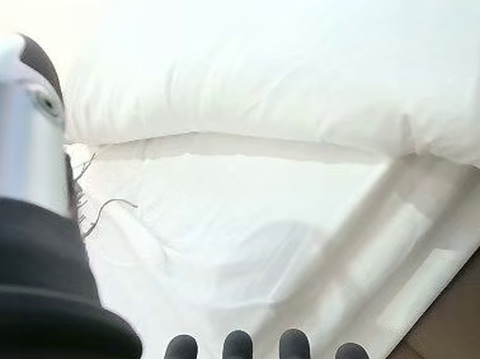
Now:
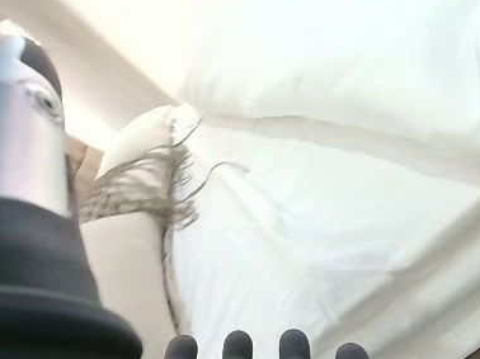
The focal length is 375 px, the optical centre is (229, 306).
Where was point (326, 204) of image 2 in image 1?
[207, 236]
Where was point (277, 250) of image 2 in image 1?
[164, 289]
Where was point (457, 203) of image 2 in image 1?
[324, 225]
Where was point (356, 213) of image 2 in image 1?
[234, 243]
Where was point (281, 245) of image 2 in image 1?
[167, 284]
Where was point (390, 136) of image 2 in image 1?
[259, 161]
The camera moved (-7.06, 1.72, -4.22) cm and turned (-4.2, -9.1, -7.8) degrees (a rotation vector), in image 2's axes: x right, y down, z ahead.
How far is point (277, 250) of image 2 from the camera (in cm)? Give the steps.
In image 1: (164, 289)
Lens distortion: small
With the camera's turn undone = (164, 289) rotated by (4.2, 9.1, 7.8) degrees = (229, 257)
Parallax in x = 229 - 277 = -48 px
Pixels from centre = 229 - 229 = 0 px
Depth = (focal length * move right - pixels from centre * move ahead) / parallax = (375 * (-7.06) - 0 * (-4.22)) / (-48) = (-2647.5 - 0) / (-48) = -2647.5 / (-48) = 55.2 cm
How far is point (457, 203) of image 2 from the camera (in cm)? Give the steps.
In image 1: (324, 225)
Lens distortion: small
With the camera's turn undone = (324, 225) rotated by (4.2, 9.1, 7.8) degrees = (406, 209)
Parallax in x = 406 - 457 = -51 px
Pixels from centre = 406 - 229 = 177 px
Depth = (focal length * move right - pixels from centre * move ahead) / parallax = (375 * (-7.06) - 177 * (-4.22)) / (-51) = (-2647.5 - (-746.94)) / (-51) = -1900.56 / (-51) = 37.3 cm
